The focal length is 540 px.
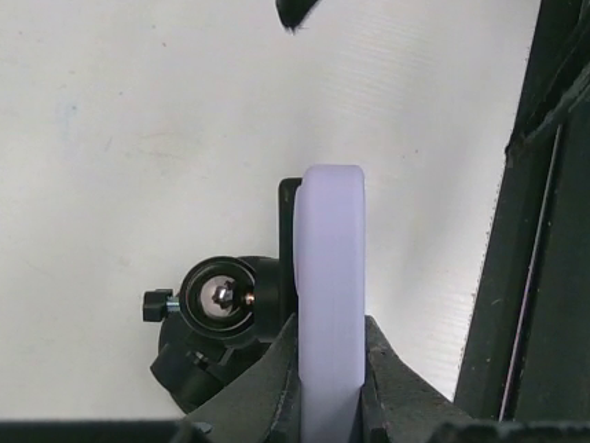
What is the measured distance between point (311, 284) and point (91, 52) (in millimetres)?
356

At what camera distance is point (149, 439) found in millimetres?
34

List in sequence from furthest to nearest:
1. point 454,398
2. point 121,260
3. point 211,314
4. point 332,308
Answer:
point 121,260 > point 454,398 > point 211,314 > point 332,308

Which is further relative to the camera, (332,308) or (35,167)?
(35,167)

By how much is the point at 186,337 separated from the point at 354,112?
24.0 cm

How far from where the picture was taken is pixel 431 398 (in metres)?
0.085

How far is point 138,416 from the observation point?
1.062ft

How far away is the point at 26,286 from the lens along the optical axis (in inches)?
13.70

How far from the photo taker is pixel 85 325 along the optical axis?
0.340 meters

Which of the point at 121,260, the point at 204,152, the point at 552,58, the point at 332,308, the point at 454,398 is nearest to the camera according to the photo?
the point at 332,308

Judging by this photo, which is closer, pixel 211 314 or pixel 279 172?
pixel 211 314

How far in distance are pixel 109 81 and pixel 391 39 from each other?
0.204 metres

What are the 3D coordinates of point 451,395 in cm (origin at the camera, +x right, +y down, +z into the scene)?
(9.9, 11.0, 32.7)

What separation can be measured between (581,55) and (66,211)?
1.051 feet

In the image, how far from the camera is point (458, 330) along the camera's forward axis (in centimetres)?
34.0

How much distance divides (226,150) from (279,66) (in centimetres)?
7.5

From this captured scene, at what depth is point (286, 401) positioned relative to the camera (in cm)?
8.5

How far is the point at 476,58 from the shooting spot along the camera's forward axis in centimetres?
40.2

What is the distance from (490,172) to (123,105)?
259mm

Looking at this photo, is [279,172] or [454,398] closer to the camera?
[454,398]

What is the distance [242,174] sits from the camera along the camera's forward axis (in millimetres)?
372

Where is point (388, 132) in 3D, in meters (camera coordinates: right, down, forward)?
(0.066, -0.062, 0.383)

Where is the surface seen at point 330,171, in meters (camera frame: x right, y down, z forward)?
(0.007, -0.010, 0.108)
